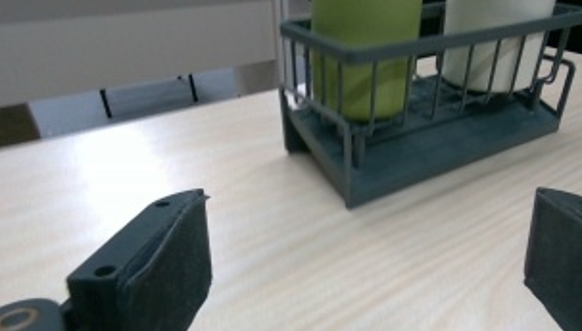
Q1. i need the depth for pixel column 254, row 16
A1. about 161.8 cm

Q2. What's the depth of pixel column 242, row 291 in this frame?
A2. about 21.8 cm

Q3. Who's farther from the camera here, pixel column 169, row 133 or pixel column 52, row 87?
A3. pixel column 52, row 87

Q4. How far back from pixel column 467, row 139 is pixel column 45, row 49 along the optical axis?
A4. about 106.5 cm

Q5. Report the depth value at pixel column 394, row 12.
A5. about 23.8 cm

